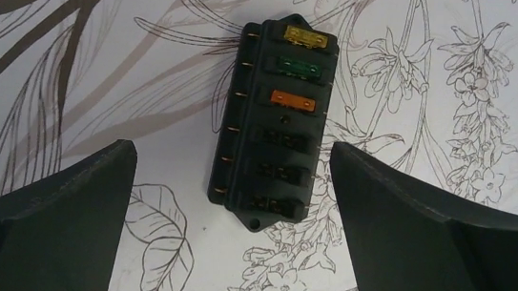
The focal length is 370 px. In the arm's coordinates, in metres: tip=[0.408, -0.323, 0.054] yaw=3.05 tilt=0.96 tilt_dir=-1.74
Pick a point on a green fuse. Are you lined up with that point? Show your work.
Green fuse: at (294, 68)
Where the gripper would land if it went straight down: (214, 145)
Error right in the picture ~ 0.034 m
Error up in the picture ~ 0.035 m
Picture right, in the arm's axes = (cos(yaw), sin(yaw)) = (cos(3.05), sin(3.05)) = (-0.996, 0.091)
Picture up, in the arm's axes = (-sin(yaw), cos(yaw)) = (-0.091, -0.996)
Move = error right * picture right + error up * picture up = 0.034 * (-0.996, 0.091) + 0.035 * (-0.091, -0.996) = (-0.037, -0.032) m
Goal = tip + move = (0.408, -0.323) + (-0.037, -0.032) = (0.371, -0.355) m
Distance to move = sqrt((-0.037)**2 + (-0.032)**2) = 0.049 m
Lined up (within 0.02 m)? 0.049 >= 0.02, so no
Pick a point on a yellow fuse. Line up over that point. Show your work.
Yellow fuse: at (296, 35)
Where the gripper would land if it went straight down: (214, 145)
Error right in the picture ~ 0.035 m
Error up in the picture ~ 0.049 m
Picture right, in the arm's axes = (cos(yaw), sin(yaw)) = (cos(3.05), sin(3.05)) = (-0.996, 0.091)
Picture up, in the arm's axes = (-sin(yaw), cos(yaw)) = (-0.091, -0.996)
Move = error right * picture right + error up * picture up = 0.035 * (-0.996, 0.091) + 0.049 * (-0.091, -0.996) = (-0.039, -0.046) m
Goal = tip + move = (0.408, -0.323) + (-0.039, -0.046) = (0.369, -0.369) m
Distance to move = sqrt((-0.039)**2 + (-0.046)**2) = 0.060 m
Already lined up (within 0.02 m)? 0.060 >= 0.02, so no
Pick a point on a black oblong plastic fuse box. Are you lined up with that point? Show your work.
Black oblong plastic fuse box: at (270, 135)
Where the gripper would land if it went straight down: (214, 145)
Error right in the picture ~ 0.025 m
Error up in the picture ~ 0.005 m
Picture right, in the arm's axes = (cos(yaw), sin(yaw)) = (cos(3.05), sin(3.05)) = (-0.996, 0.091)
Picture up, in the arm's axes = (-sin(yaw), cos(yaw)) = (-0.091, -0.996)
Move = error right * picture right + error up * picture up = 0.025 * (-0.996, 0.091) + 0.005 * (-0.091, -0.996) = (-0.025, -0.003) m
Goal = tip + move = (0.408, -0.323) + (-0.025, -0.003) = (0.383, -0.326) m
Distance to move = sqrt((-0.025)**2 + (-0.003)**2) = 0.025 m
Lined up (within 0.02 m)? 0.025 >= 0.02, so no
